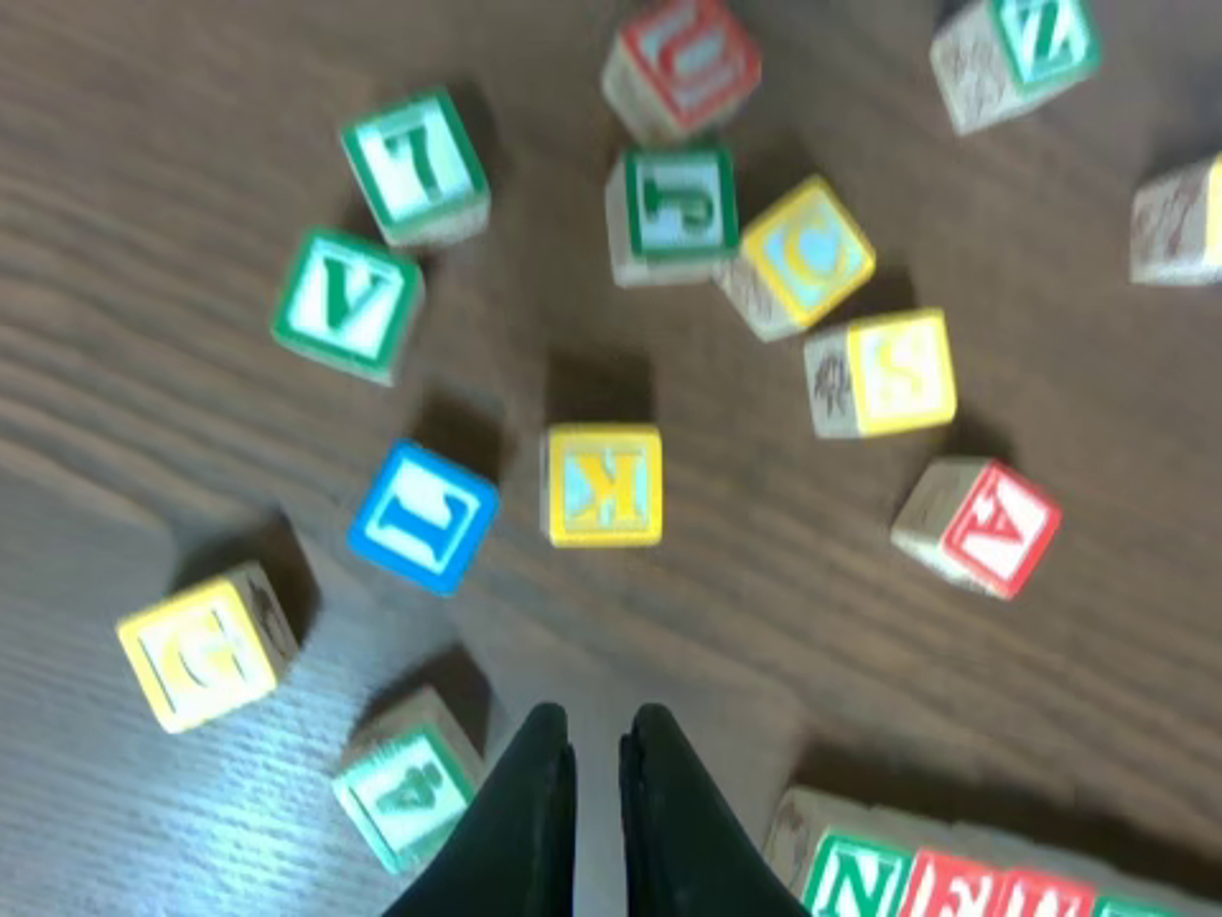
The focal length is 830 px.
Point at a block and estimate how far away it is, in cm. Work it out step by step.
Pixel: (210, 645)
Opposite edges: (186, 592), (238, 706)
Span in the image = √((238 - 186)² + (706 - 592)²) = 125 px
Real span ≈ 3.1 cm
Depth = focal length · real span / span in the image = 830 · 3.1 / 125 = 20.6 cm
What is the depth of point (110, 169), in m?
0.227
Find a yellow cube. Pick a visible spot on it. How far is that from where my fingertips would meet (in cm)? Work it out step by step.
Where the fingertips would meet: pixel (583, 752), depth ≈ 9.5 cm
Yellow cube: pixel (604, 457), depth ≈ 21.9 cm
Ahead = object depth - fingertip depth = 21.9 - 9.5 = 12.4 cm
Right of the fingertips ≈ 0.4 cm
Down from the fingertips ≈ -3.4 cm
Distance = √(ahead² + right² + down²) = √(12.4² + 0.4² + (-3.4)²) = 12.9 cm
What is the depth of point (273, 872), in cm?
23.8
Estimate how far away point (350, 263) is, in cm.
20.8
